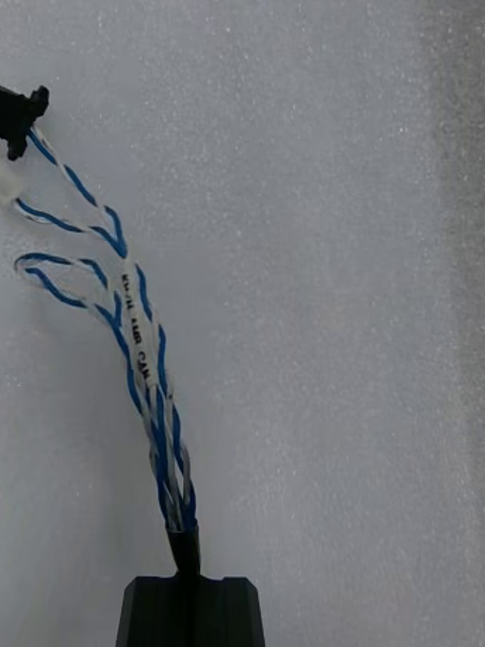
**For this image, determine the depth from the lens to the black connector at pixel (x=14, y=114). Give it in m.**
0.108 m

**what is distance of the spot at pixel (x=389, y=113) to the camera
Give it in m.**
0.122 m

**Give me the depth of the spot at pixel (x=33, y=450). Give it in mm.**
125 mm

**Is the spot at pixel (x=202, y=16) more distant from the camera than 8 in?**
No

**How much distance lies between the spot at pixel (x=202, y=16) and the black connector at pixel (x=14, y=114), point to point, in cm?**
4.3 cm

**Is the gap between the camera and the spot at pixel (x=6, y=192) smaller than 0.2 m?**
Yes

